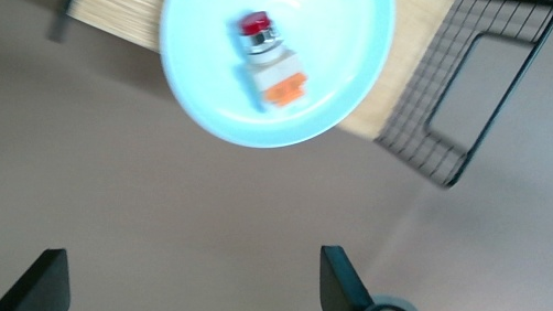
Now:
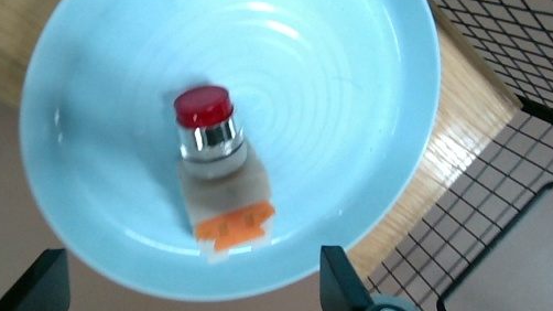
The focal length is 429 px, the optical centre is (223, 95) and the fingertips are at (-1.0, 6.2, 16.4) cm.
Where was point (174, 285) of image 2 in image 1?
[257, 139]
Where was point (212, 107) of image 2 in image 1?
[258, 20]
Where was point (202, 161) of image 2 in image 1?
[259, 53]
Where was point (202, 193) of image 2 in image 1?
[262, 72]
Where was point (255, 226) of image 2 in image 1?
[297, 89]
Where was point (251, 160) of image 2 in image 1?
[287, 48]
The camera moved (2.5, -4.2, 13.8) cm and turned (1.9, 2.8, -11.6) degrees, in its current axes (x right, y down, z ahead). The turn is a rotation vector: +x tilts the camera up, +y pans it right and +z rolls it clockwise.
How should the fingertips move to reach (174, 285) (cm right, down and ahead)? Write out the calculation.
In image 1: (257, 139)
Lens distortion: small
Corrected for the turn = (257, 139) rotated by (-1.9, -2.8, 11.6) degrees = (225, 157)
Parallax in y = 157 - 285 = -128 px
Pixels from centre = 157 - 95 = 62 px
Depth = (focal length * move down - pixels from centre * move ahead) / parallax = (429 * (-4.2) - 62 * 13.8) / (-128) = (-1801.8 - 855.6) / (-128) = -2657.4 / (-128) = 20.8 cm
Right of the camera = (x - centre x) * depth / focal length = (174 - 223) * 20.8 / 429 = -2.4 cm
Down from the camera = (y - centre y) * depth / focal length = (285 - 95) * 20.8 / 429 = 9.2 cm
From the fingertips = (right, down, depth) - fingertips = (-2.4, 9.2, 20.8) - (-1.0, 6.2, 16.4) = (-1.4, 3.0, 4.4) cm
Would closing now pinch that exact spot? no
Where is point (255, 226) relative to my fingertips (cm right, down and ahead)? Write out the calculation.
In image 1: (297, 89)
Lens distortion: small
Corrected for the turn = (297, 89) rotated by (-1.9, -2.8, 11.6) degrees = (274, 116)
Parallax in y = 116 - 226 = -110 px
Pixels from centre = 116 - 95 = 21 px
Depth = (focal length * move down - pixels from centre * move ahead) / parallax = (429 * (-4.2) - 21 * 13.8) / (-110) = (-1801.8 - 289.8) / (-110) = -2091.6 / (-110) = 19.0 cm
Right of the camera = (x - centre x) * depth / focal length = (255 - 223) * 19.0 / 429 = 1.4 cm
Down from the camera = (y - centre y) * depth / focal length = (226 - 95) * 19.0 / 429 = 5.8 cm
From the fingertips = (right, down, depth) - fingertips = (1.4, 5.8, 19.0) - (-1.0, 6.2, 16.4) = (2.4, -0.4, 2.6) cm
Would closing now pinch that exact spot? no
